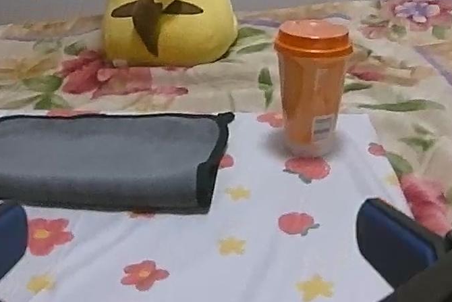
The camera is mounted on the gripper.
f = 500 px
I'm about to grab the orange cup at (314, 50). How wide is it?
65 millimetres, roughly.
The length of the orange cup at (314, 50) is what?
around 144 millimetres
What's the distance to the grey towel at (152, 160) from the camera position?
Looks like 512 millimetres.
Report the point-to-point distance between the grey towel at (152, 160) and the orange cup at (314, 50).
About 198 millimetres, straight-line.
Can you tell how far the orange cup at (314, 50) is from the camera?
Roughly 480 millimetres.
